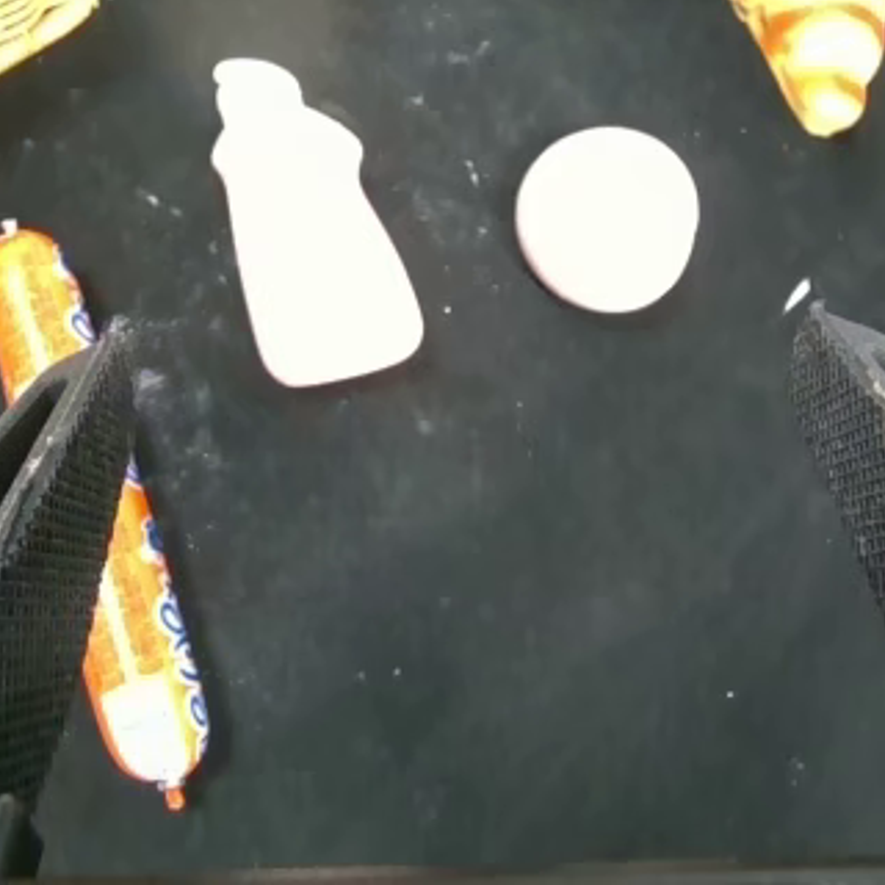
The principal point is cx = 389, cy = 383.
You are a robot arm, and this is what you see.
Report the vector from the camera to the pale round bun as three numbers in cm, with axes x right, y down, z forward. -> 7.9, -6.0, 32.3
Relative to the camera, what is the 3D location of the sausage? Give three values in cm along the axes x right, y down, z forward. -> -6.8, 6.6, 23.9
position of the pink bottle wrt camera, x right, y down, z forward, units cm? -> -2.4, -4.7, 29.2
